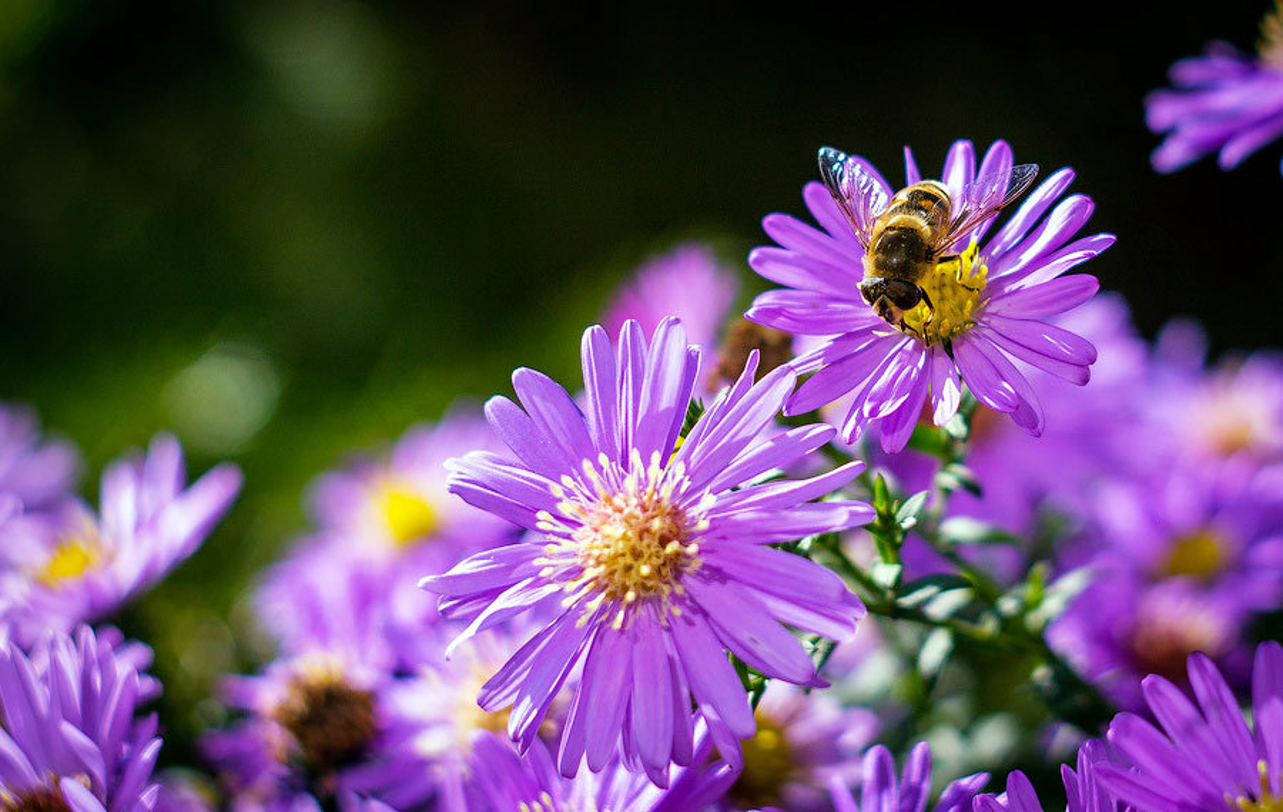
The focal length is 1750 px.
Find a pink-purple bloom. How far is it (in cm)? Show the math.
Position in the image: (646, 550)
Endpoints: (633, 764), (667, 319)
Size in pixels = √((667 - 633)² + (764 - 319)²) = 446 px
Real size ≈ 3.5 cm
Depth = focal length × real size / size in pixels = 1750 × 3.5 / 446 = 13.7 cm
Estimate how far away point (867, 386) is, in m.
0.138
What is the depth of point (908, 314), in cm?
14.4
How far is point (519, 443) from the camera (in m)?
0.140
